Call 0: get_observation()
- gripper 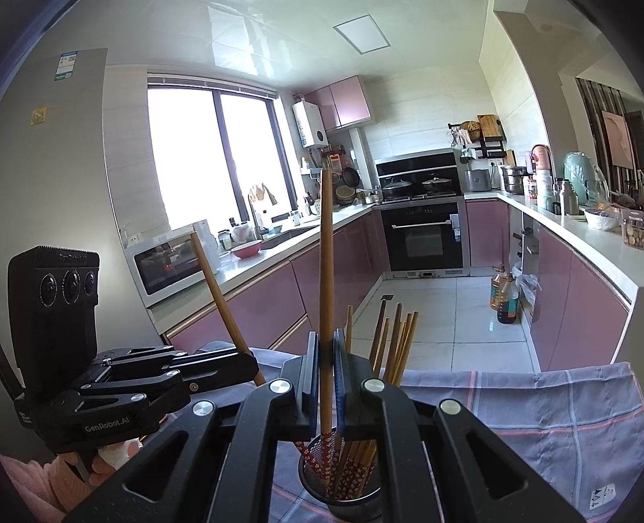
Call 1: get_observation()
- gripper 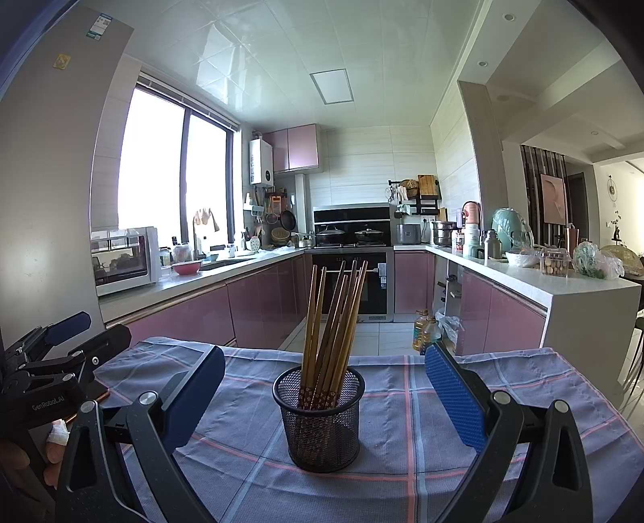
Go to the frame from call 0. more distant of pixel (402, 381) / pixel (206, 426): pixel (402, 381)
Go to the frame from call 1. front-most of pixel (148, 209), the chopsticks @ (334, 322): chopsticks @ (334, 322)
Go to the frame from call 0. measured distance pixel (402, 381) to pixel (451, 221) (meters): 2.04
